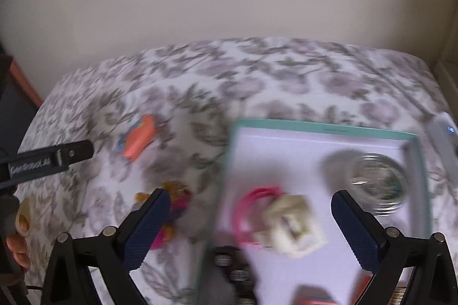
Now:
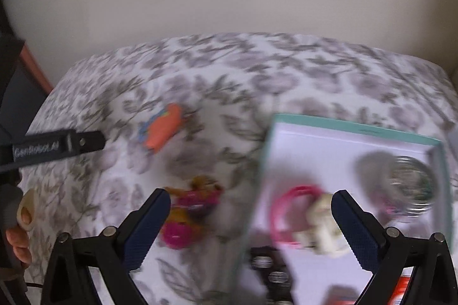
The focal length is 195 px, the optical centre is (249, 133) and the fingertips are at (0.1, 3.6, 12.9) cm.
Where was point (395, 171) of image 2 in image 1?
[361, 169]
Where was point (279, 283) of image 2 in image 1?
[241, 282]
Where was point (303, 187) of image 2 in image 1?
[264, 189]
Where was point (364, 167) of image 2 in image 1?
[330, 167]
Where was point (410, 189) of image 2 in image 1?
[376, 187]
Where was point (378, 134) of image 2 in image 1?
[345, 132]
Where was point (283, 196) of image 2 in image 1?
[244, 199]
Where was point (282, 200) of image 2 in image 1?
[244, 202]
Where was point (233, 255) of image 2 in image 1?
[202, 255]
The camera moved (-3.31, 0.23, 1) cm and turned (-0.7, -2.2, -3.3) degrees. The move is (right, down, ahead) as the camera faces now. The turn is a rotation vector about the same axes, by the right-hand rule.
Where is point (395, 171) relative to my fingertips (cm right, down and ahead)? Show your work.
Match in image 1: (361, 169)
Lens distortion: too large to triangulate
Depth by eye ≈ 14.7 cm
Right of the camera ≈ 14.2 cm
Down from the camera ≈ 3.7 cm
Offset = (right, down, depth) − fingertips = (14.2, 3.7, 14.7) − (0.1, 3.6, 12.9) = (14.1, 0.1, 1.8) cm
Would the fingertips close on that exact spot? no
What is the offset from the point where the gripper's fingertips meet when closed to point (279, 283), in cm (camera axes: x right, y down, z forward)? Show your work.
Match in image 1: (241, 282)
Lens distortion: too large to triangulate
Depth by eye ≈ 11.7 cm
Right of the camera ≈ 2.4 cm
Down from the camera ≈ 11.7 cm
Offset = (right, down, depth) − fingertips = (2.4, 11.7, 11.7) − (0.1, 3.6, 12.9) = (2.3, 8.1, -1.2) cm
Would the fingertips close on that exact spot? no
